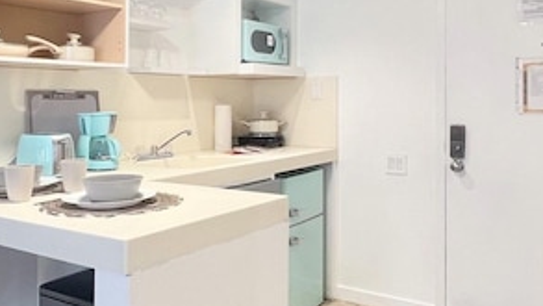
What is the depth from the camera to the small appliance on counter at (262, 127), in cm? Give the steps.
Opposite edges: (235, 137), (284, 137)
Actual span parallel to the image plane ≈ 30.9 cm
Apparent span = 284 - 235 = 49 px
Focal length ≈ 570 px
Distance = focal length * actual span / apparent span = 570 * 30.9 / 49 = 359.4 cm
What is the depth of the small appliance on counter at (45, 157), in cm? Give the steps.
Opposite edges: (15, 155), (74, 155)
Actual span parallel to the image plane ≈ 23.4 cm
Apparent span = 74 - 15 = 59 px
Distance = focal length * actual span / apparent span = 570 * 23.4 / 59 = 226.1 cm
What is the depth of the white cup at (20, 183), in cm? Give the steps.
Opposite edges: (20, 164), (20, 203)
Actual span parallel to the image plane ≈ 11.5 cm
Apparent span = 203 - 164 = 39 px
Distance = focal length * actual span / apparent span = 570 * 11.5 / 39 = 168.1 cm
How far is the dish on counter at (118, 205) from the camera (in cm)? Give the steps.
Opposite edges: (61, 203), (155, 201)
Actual span parallel to the image plane ≈ 25.0 cm
Apparent span = sqrt((155 - 61)^2 + (203 - 201)^2) = 94 px
Distance = focal length * actual span / apparent span = 570 * 25.0 / 94 = 151.6 cm
